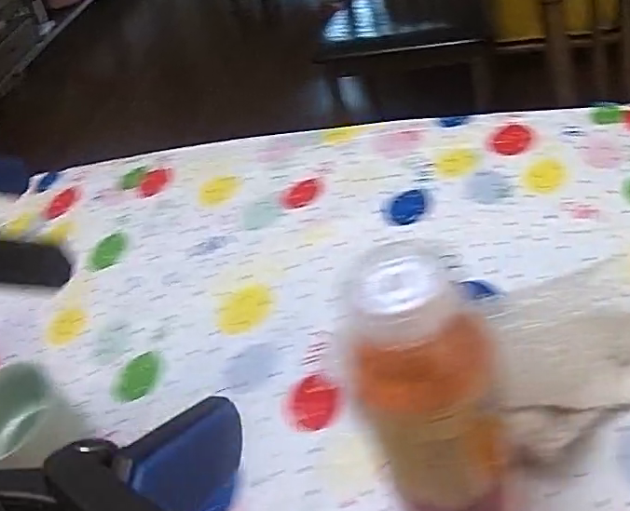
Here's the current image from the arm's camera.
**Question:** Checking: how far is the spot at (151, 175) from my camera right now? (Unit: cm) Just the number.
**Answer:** 72.2

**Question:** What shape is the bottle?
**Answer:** Roughly cylindrical

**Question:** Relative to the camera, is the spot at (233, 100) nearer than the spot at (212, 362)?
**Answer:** No

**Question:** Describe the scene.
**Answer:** A table is covered with a white cloth printed with colorful spots. On it are a blurry bottle with an orange and tan look, a pale green cup at the left edge and a crumpled beige item on the right. Dark gripper parts with blue show at the left, and dark furniture stands on a dark floor behind.

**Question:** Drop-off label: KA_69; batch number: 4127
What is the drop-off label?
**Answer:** The drop-off label is KA_69.

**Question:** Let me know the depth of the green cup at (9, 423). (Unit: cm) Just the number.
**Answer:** 45.5

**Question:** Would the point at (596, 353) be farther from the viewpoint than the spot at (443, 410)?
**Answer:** Yes

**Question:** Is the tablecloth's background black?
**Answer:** No, it's white.

